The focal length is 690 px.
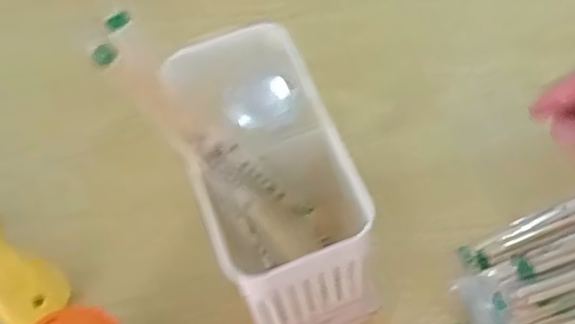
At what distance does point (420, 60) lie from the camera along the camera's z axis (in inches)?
22.55

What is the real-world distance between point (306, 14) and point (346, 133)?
0.11m

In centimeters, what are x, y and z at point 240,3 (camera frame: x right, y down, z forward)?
(-4.0, -13.4, 57.9)

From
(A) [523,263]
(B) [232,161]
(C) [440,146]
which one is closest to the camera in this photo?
(B) [232,161]

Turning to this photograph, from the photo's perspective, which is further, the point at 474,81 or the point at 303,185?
the point at 474,81

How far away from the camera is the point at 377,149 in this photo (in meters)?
0.55

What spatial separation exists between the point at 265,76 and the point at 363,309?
0.16m

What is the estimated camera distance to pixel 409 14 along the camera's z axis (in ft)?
1.91

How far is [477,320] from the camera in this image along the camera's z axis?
0.41 metres

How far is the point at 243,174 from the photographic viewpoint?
0.37 meters

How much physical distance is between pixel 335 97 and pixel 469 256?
7.51 inches

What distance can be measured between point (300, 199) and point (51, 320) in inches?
5.77

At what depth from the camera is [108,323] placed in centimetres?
38.1

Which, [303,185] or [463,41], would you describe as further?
[463,41]

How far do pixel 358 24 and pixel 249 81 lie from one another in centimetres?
22.6

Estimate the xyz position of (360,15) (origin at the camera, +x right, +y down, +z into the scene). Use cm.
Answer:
(6.3, -12.7, 58.6)

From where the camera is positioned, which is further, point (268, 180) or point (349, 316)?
point (349, 316)

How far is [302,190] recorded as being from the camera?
39.6cm

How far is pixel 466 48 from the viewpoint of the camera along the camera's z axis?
56.6 cm

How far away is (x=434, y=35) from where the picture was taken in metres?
0.57

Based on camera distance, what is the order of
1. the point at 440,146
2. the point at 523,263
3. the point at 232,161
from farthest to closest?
the point at 440,146 > the point at 523,263 > the point at 232,161

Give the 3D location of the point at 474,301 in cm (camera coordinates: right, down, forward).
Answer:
(11.4, 8.5, 41.5)

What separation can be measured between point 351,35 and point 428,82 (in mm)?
78
